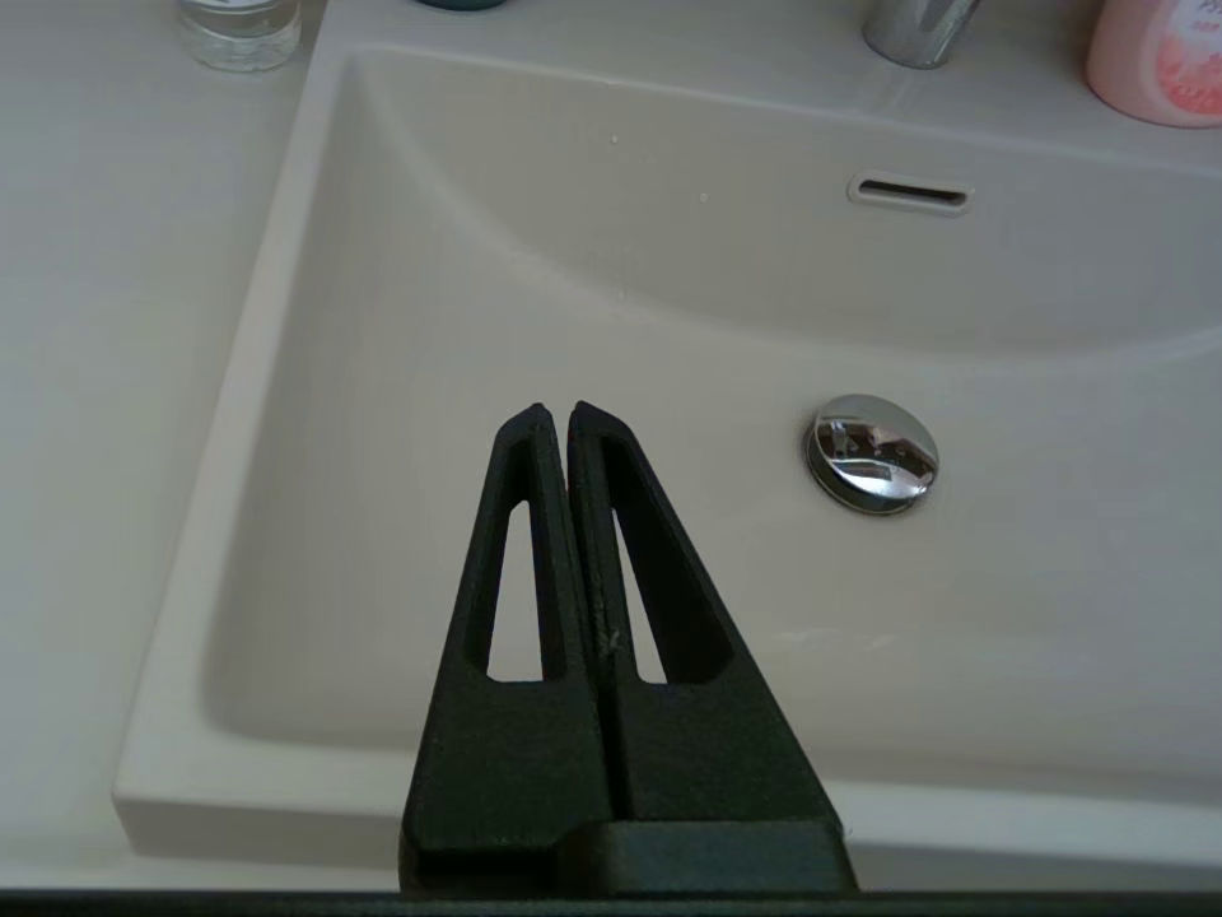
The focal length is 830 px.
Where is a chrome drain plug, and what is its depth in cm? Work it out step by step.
Pixel: (868, 443)
Opposite edges: (815, 417), (927, 492)
Size in the image = sqrt((927 - 815)^2 + (492 - 417)^2) = 135 px
Physical size: about 6.8 cm
Depth = focal length * physical size / size in the image = 830 * 6.8 / 135 = 41.8 cm
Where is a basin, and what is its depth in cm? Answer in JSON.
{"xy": [584, 224], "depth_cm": 44.8}
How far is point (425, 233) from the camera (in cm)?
43.2
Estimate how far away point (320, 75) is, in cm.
36.7
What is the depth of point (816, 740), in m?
0.36
